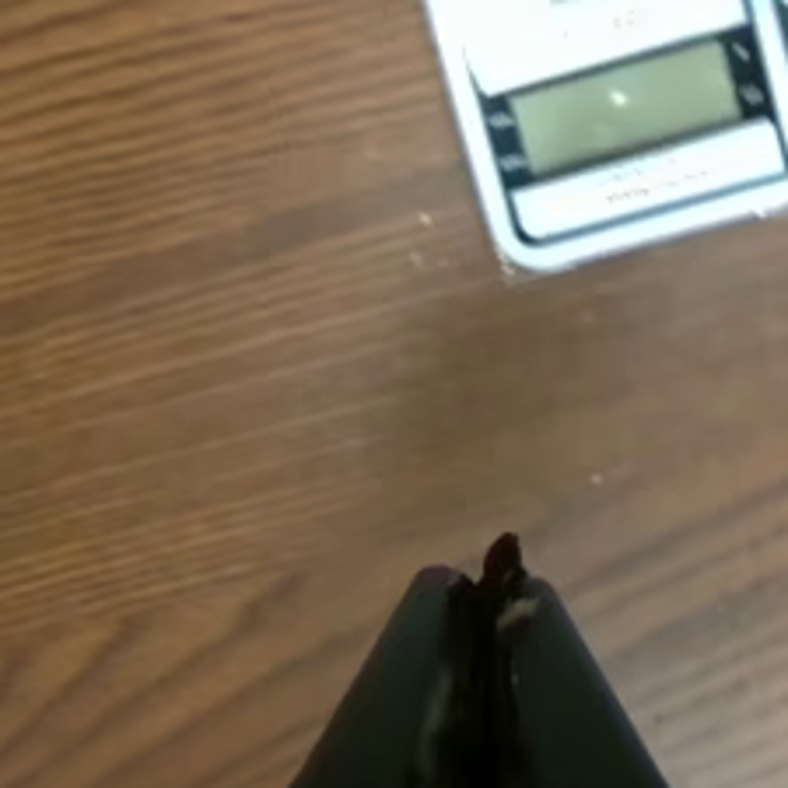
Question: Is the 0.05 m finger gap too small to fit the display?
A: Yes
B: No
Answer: B

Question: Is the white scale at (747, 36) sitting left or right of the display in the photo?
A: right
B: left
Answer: A

